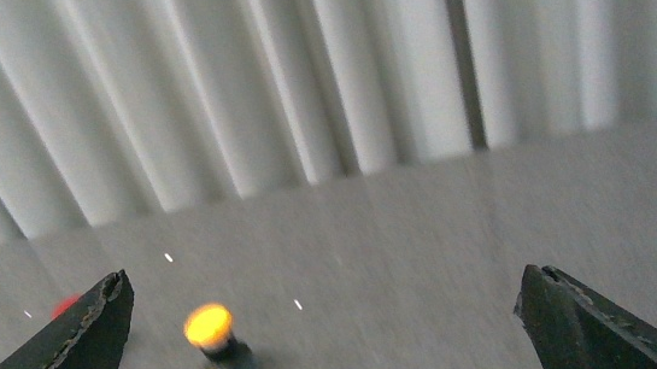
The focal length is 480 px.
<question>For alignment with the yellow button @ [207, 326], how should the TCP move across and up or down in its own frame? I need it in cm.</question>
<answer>5.9 centimeters to the left, 22.2 centimeters down.</answer>
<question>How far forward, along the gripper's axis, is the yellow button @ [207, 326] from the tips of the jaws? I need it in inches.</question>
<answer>7.5 inches.</answer>
